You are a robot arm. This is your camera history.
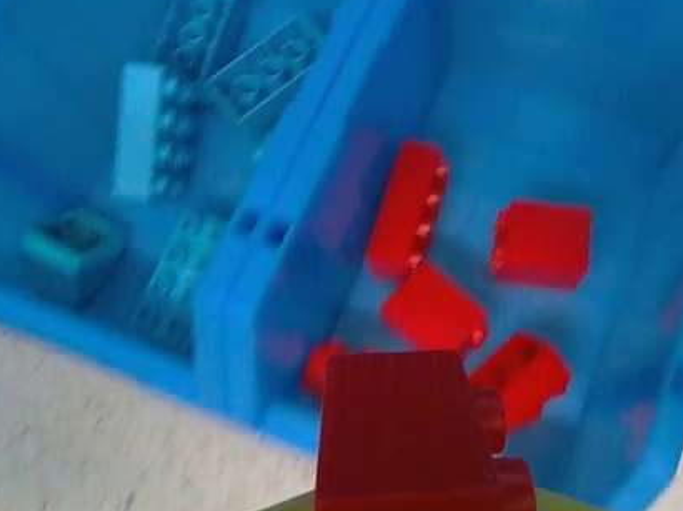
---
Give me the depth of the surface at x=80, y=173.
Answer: Approximately 14 inches.
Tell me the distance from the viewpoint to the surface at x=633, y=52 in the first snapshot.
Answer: About 12 inches from the camera.
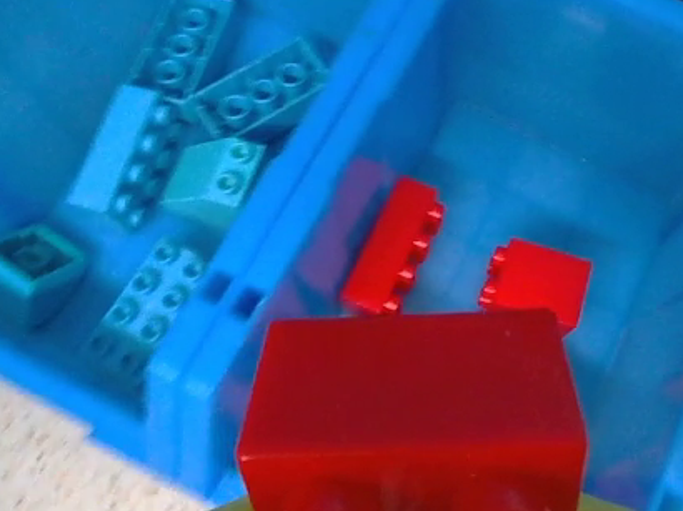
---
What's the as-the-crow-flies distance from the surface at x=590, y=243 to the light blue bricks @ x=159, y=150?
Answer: Just about 8 inches.
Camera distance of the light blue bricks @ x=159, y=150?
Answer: About 13 inches from the camera.
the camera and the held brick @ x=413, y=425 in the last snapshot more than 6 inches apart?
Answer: No.
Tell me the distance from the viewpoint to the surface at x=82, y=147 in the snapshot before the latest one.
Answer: 14 inches from the camera.
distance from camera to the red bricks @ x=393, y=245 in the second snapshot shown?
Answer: The camera is 11 inches from the red bricks @ x=393, y=245 in the second snapshot shown.
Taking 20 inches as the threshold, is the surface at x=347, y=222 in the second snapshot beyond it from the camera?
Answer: No.
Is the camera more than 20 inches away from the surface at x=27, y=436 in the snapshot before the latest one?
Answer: No.
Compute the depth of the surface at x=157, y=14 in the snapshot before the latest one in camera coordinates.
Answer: Its depth is about 15 inches.
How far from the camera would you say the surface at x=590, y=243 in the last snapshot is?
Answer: The camera is 12 inches from the surface at x=590, y=243 in the last snapshot.
